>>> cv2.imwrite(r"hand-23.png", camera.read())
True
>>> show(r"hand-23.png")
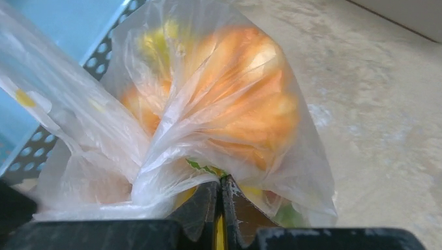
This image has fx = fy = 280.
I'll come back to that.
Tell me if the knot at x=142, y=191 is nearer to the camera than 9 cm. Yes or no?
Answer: no
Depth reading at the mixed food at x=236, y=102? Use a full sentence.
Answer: Along the camera's viewing axis, the mixed food at x=236, y=102 is 15.9 cm out.
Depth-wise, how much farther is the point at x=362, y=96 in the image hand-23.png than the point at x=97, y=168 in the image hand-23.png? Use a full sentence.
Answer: The offset in depth of the point at x=362, y=96 in the image hand-23.png relative to the point at x=97, y=168 in the image hand-23.png is 10.4 cm.
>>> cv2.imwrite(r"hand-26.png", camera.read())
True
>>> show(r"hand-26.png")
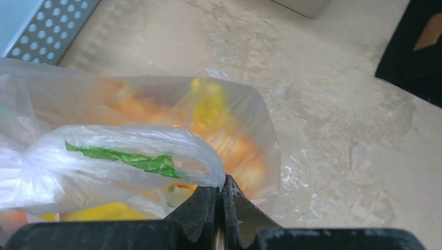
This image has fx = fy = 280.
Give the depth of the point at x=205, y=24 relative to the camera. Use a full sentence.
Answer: The point at x=205, y=24 lies at roughly 36.8 cm from the camera.
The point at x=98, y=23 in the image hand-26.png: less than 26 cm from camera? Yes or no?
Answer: no
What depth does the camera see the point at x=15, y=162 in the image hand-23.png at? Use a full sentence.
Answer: The camera is separated from the point at x=15, y=162 in the image hand-23.png by 21.8 cm.
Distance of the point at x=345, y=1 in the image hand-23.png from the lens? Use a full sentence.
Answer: The point at x=345, y=1 in the image hand-23.png appears at a camera distance of 29.7 cm.
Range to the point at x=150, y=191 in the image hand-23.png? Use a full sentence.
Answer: From where the picture was taken, the point at x=150, y=191 in the image hand-23.png is about 13.6 cm away.
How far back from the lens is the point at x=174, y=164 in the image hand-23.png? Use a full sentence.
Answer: Measured from the camera, the point at x=174, y=164 in the image hand-23.png is 14.2 cm away.
